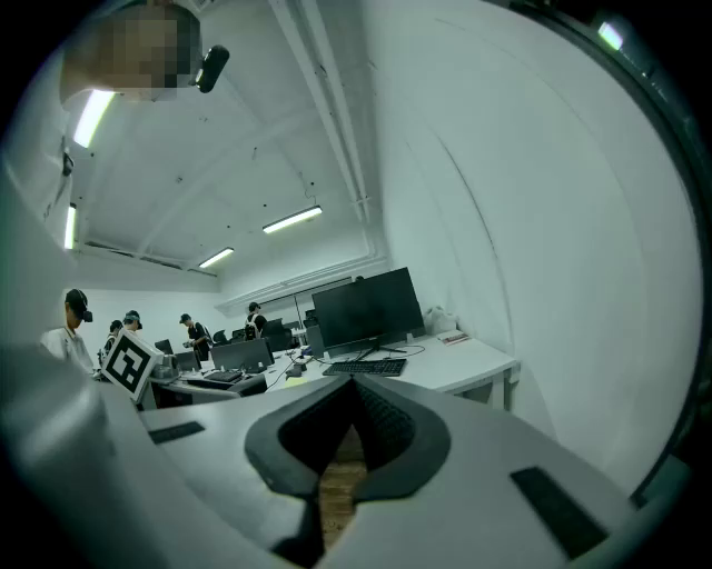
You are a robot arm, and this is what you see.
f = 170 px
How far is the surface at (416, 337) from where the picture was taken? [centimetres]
About 100.7 cm
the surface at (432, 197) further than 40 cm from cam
Yes
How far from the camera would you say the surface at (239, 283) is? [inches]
About 156.6 in
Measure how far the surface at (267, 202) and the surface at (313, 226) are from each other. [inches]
About 46.7 in
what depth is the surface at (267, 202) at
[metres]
About 2.756 m
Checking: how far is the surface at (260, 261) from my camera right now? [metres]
About 3.981 m
